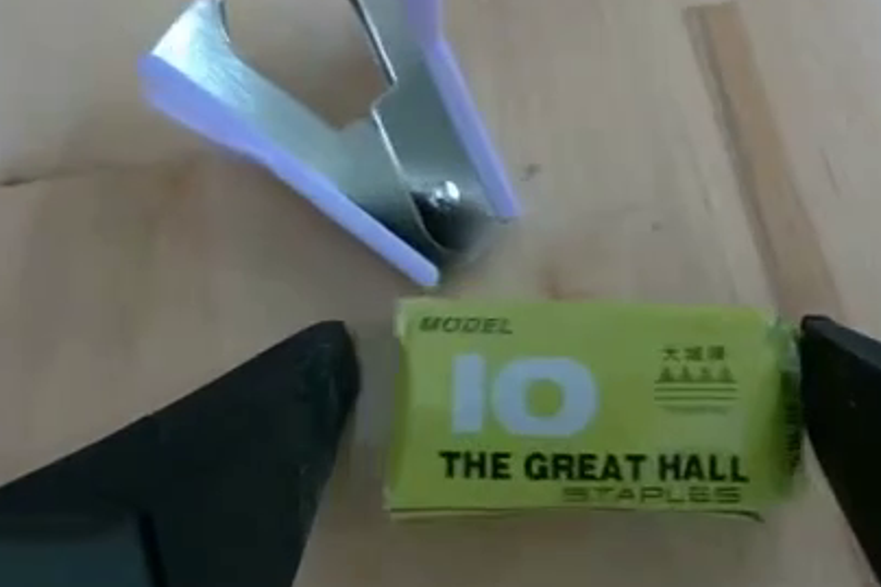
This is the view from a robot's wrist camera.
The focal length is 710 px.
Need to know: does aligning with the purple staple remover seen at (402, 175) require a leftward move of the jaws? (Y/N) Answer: Y
